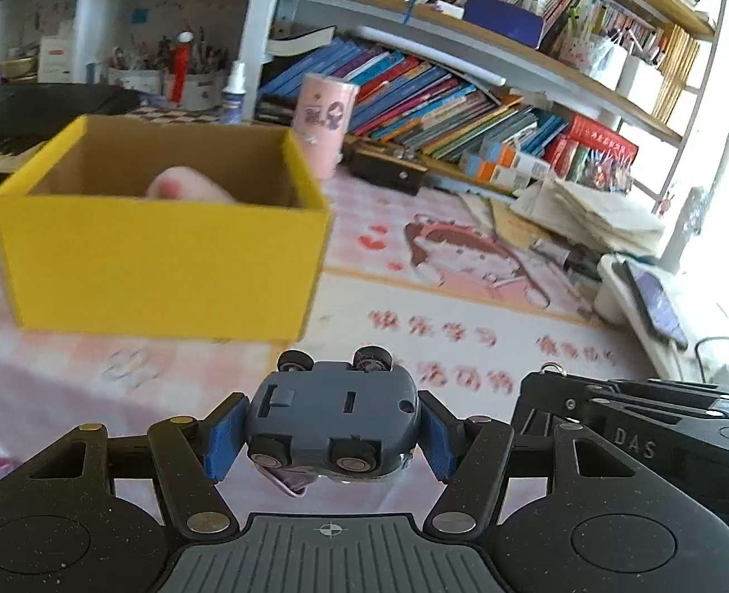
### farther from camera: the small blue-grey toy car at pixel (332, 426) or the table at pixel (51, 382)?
table

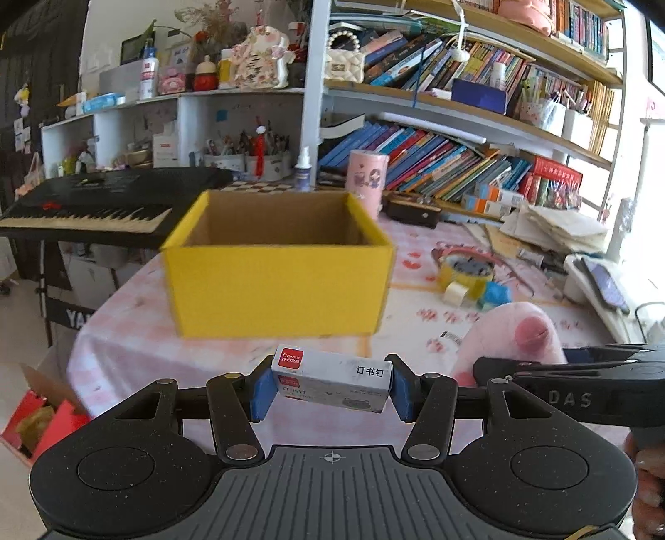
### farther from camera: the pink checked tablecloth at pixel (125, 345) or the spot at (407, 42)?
spot at (407, 42)

